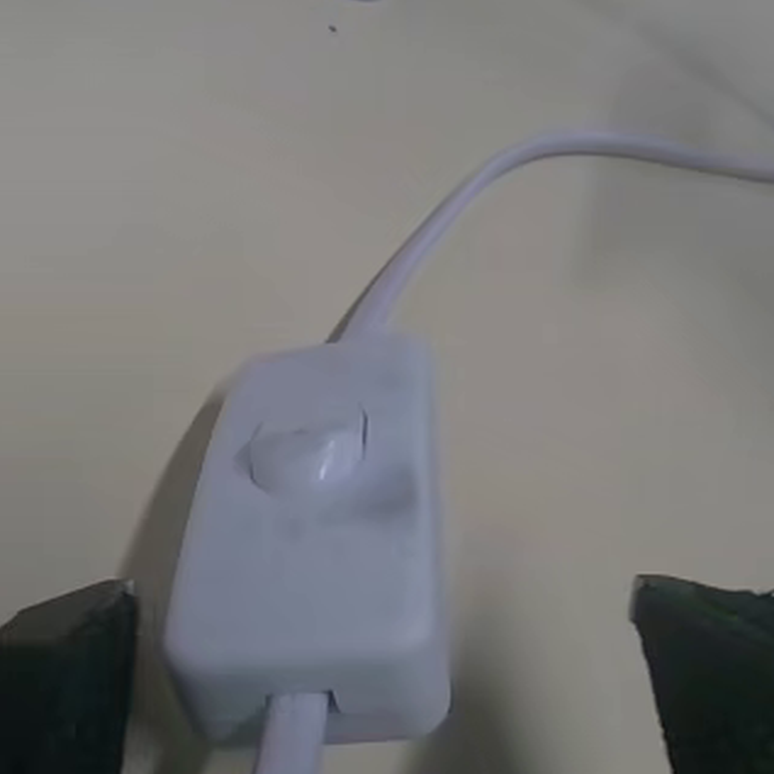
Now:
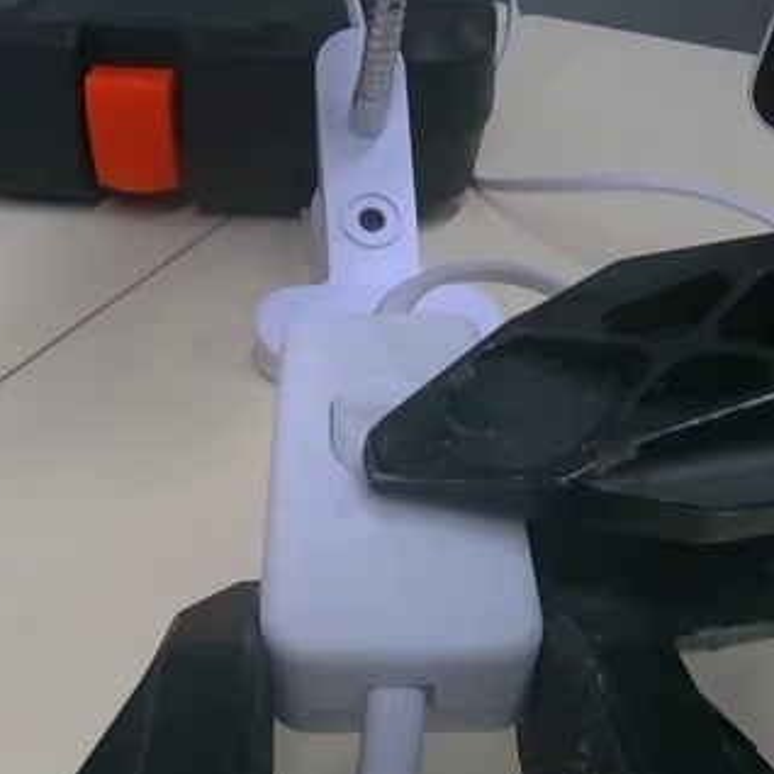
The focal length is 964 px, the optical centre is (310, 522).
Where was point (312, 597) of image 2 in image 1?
moved
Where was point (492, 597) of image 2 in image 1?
moved
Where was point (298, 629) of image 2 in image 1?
moved
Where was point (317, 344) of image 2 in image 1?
moved
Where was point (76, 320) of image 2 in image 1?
out of view
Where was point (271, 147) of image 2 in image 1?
out of view
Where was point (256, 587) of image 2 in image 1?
on the gripper
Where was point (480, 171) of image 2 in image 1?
out of view
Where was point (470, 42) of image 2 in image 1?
out of view
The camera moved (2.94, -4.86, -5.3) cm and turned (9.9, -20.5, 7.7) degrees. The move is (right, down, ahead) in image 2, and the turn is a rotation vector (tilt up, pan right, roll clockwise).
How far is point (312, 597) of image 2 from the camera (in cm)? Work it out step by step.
In image 1: it moved, so can't triangulate
Estimated depth ≈ 8.3 cm
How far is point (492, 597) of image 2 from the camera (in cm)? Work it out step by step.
In image 1: it moved, so can't triangulate
Estimated depth ≈ 8.1 cm
